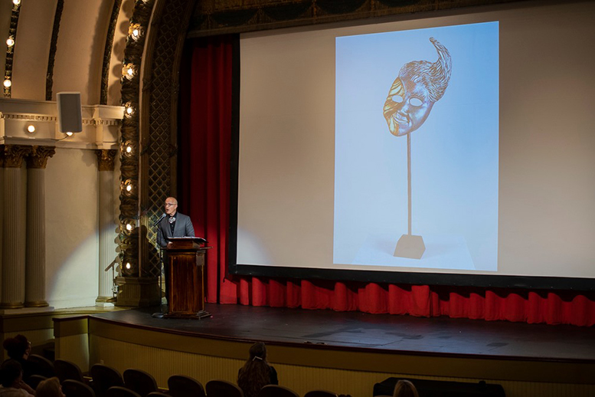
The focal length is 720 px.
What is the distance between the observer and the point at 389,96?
790 cm

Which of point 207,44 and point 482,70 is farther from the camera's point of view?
point 207,44

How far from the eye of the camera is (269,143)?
861 centimetres

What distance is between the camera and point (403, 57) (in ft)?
25.7

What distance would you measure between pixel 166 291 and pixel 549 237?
4.17 meters

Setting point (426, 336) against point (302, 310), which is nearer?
point (426, 336)

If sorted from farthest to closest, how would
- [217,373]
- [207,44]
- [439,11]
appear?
[207,44] > [439,11] > [217,373]

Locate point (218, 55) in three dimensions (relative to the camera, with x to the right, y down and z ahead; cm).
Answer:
(-99, -180, 911)

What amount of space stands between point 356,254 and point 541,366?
292 centimetres

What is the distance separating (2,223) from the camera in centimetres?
805

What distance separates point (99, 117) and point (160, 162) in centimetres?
88

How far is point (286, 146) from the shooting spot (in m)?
8.50

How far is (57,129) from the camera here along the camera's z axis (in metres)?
8.30

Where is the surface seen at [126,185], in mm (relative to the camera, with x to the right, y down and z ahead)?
(-2034, -150, 8602)

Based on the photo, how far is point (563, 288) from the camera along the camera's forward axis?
700 cm

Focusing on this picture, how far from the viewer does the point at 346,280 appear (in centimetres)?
809

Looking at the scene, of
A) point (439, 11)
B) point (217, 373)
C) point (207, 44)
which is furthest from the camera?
point (207, 44)

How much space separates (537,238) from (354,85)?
258 cm

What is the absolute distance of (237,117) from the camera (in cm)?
879

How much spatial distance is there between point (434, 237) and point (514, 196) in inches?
36.3

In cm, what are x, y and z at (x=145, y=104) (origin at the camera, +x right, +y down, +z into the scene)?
(-183, -113, 870)

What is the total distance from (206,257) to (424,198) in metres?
3.01

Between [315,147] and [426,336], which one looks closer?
[426,336]
